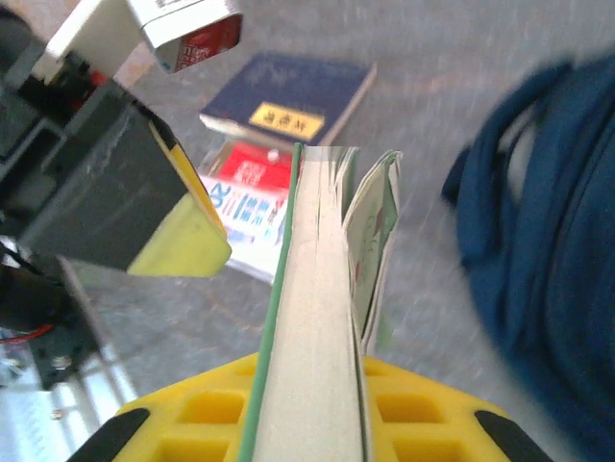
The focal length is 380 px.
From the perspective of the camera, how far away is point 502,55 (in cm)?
36.9

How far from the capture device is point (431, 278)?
29.7cm

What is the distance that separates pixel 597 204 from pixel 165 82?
575 millimetres

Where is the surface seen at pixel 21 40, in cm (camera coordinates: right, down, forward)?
(-11.3, -7.3, 14.6)

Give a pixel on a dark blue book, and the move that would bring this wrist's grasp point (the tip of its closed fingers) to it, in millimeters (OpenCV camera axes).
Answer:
(288, 95), offset (-27, -189, 345)

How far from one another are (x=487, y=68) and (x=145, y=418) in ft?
1.352

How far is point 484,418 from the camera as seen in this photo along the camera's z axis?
6.2cm

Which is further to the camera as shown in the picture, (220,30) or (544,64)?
(544,64)

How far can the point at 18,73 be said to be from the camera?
0.126 metres

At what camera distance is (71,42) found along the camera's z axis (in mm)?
146

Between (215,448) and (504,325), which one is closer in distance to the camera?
(215,448)

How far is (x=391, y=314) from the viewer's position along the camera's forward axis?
0.297m

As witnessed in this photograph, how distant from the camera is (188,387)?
7.2 centimetres

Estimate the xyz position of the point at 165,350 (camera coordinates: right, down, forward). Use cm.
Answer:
(-14.0, 11.8, 35.8)

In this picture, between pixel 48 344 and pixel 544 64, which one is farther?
pixel 48 344

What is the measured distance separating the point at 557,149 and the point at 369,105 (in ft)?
0.730

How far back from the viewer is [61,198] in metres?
0.123

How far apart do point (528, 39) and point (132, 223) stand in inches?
16.02
